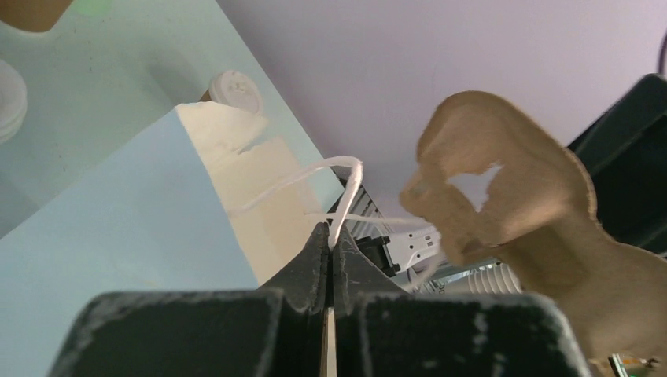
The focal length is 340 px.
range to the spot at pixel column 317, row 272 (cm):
9
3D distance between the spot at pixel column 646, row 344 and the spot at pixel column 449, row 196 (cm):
10
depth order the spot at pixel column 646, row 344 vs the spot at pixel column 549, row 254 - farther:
spot at pixel column 549, row 254
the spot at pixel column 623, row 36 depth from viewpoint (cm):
57
